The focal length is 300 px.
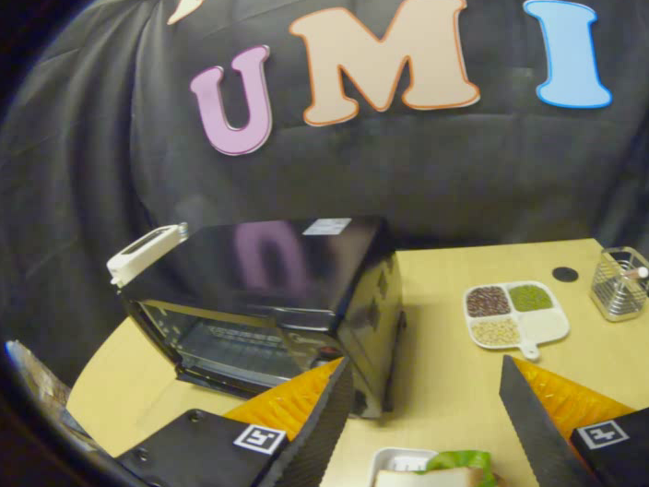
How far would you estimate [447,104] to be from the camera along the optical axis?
0.49 metres

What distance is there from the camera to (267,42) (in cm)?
55.6

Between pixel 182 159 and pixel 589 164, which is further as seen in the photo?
pixel 182 159

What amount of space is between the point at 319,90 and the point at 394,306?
51.5 cm

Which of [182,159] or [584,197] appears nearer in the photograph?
[584,197]

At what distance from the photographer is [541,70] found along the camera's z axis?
0.37m

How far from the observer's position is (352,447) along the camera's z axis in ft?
0.86

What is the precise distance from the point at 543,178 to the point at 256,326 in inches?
22.75

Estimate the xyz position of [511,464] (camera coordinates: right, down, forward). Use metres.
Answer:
(0.151, 0.256, 0.176)

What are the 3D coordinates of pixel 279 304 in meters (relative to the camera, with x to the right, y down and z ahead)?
(-0.039, 0.056, 0.242)

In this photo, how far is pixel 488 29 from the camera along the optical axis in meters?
0.37

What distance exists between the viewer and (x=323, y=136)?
635mm

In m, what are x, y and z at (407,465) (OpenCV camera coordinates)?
(0.055, 0.259, 0.221)

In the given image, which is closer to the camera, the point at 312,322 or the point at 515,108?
the point at 312,322

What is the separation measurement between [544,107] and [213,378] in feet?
2.50

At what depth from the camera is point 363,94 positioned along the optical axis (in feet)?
1.77

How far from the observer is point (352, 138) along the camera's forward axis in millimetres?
608

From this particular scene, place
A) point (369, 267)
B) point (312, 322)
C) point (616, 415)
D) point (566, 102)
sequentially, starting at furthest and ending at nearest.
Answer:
point (566, 102)
point (369, 267)
point (312, 322)
point (616, 415)

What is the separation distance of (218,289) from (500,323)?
35.8 centimetres

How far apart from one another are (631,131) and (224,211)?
1.06 metres

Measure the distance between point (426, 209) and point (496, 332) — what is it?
1.177 feet

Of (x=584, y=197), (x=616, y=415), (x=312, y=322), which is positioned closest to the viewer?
(x=616, y=415)

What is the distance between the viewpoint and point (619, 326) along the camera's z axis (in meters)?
0.25
